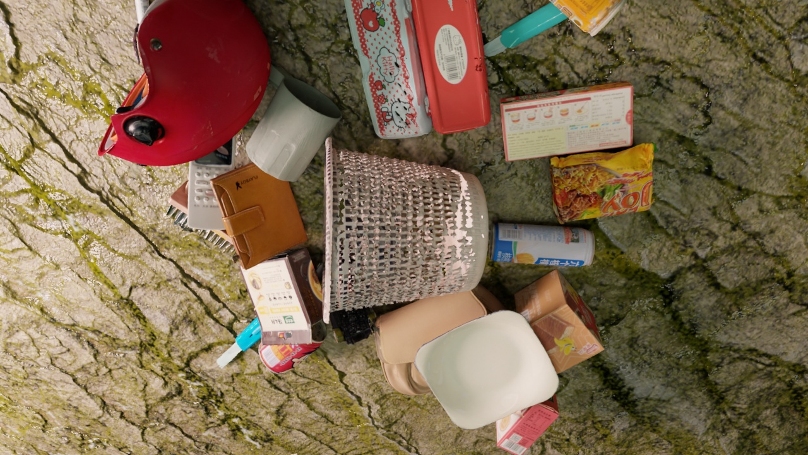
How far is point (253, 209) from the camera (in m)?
0.761
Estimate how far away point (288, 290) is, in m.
0.802
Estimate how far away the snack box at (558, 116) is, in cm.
72.0
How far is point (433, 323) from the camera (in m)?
0.799
